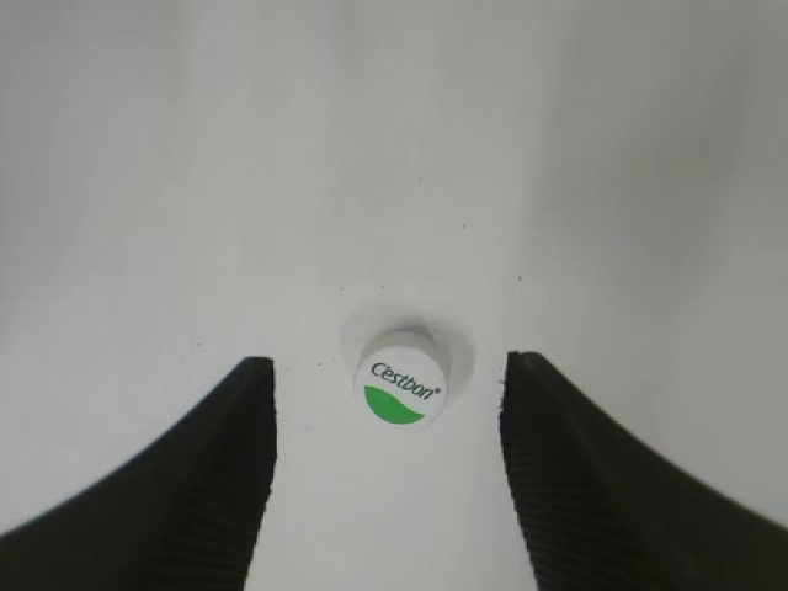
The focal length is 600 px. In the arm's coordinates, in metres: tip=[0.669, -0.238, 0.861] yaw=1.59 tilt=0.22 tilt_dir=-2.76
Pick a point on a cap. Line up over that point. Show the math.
Cap: pixel (402, 389)
Spot straight below the gripper: (398, 344)
Offset right in the image ≈ 0.001 m
Offset up in the image ≈ -0.012 m
Image right, in the arm's axes = (cos(yaw), sin(yaw)) = (cos(1.59), sin(1.59)) = (-0.019, 1.000)
Image up, in the arm's axes = (-sin(yaw), cos(yaw)) = (-1.000, -0.019)
Move = offset right × image right + offset up × image up = 0.001 × (-0.019, 1.000) + (-0.012) × (-1.000, -0.019) = (0.012, 0.001) m
New position = tip + move = (0.669, -0.238) + (0.012, 0.001) = (0.681, -0.237) m
Distance to move = √(0.012² + 0.001²) = 0.012 m
Lined up already (within 0.02 m)? 0.012 < 0.02, so yes
